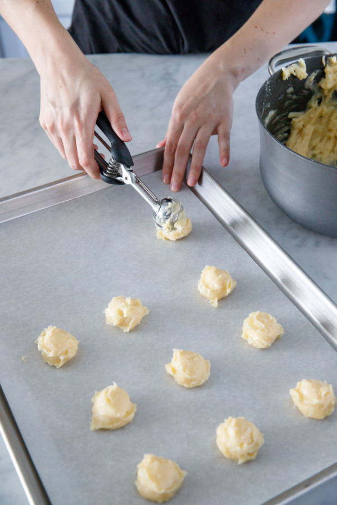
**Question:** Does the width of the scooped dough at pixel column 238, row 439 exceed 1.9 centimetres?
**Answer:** Yes.

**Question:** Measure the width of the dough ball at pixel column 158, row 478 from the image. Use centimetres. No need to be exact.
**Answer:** 4 centimetres.

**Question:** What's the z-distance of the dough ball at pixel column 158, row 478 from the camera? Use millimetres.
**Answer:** 663 millimetres.

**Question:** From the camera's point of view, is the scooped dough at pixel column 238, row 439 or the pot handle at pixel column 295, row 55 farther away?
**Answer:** The pot handle.

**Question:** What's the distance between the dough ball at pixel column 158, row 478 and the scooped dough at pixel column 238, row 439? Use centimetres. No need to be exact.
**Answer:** 8 centimetres.

